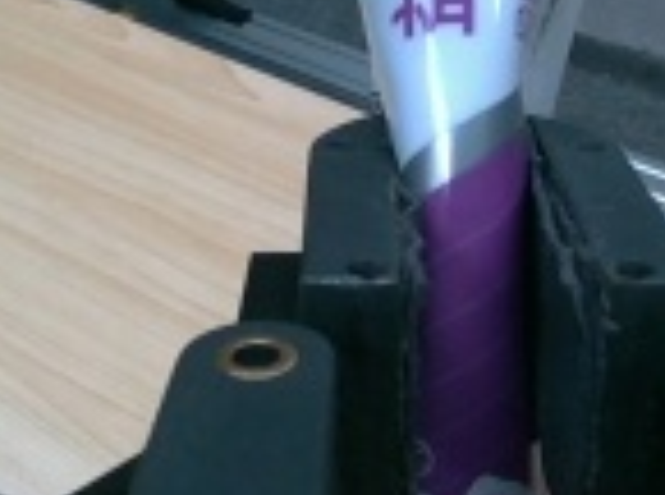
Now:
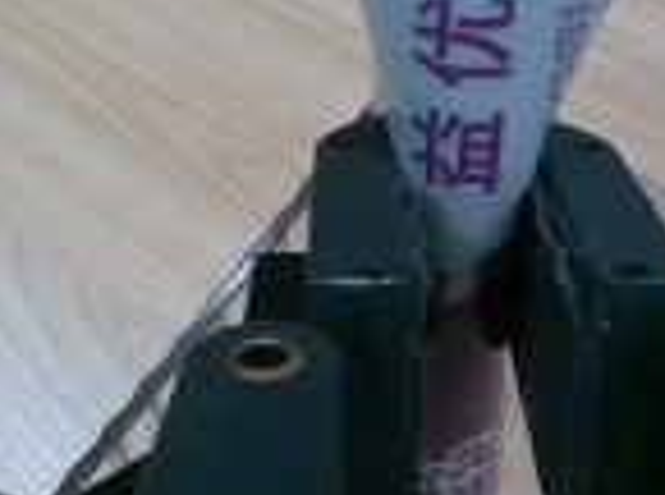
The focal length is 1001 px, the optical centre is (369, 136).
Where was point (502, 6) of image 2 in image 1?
moved
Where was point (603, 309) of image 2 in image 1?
on the gripper
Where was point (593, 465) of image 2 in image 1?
on the gripper
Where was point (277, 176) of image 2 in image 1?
hidden
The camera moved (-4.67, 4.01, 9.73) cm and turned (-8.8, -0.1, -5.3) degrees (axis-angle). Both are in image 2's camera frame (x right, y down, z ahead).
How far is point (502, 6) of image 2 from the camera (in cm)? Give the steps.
In image 1: it moved, so can't triangulate
Estimated depth ≈ 7.5 cm
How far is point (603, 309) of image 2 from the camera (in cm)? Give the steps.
In image 1: it moves with the camera, so can't triangulate
Estimated depth ≈ 7.5 cm
